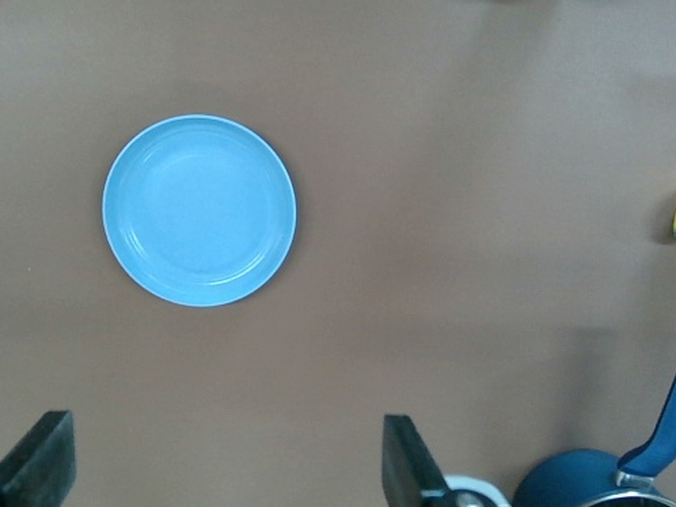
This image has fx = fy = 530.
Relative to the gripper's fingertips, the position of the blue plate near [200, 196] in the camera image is higher.
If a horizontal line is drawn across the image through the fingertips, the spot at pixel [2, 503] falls below it.
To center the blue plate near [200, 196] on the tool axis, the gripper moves 6 cm to the left and 6 cm up.
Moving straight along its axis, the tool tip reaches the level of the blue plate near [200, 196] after 40 cm.
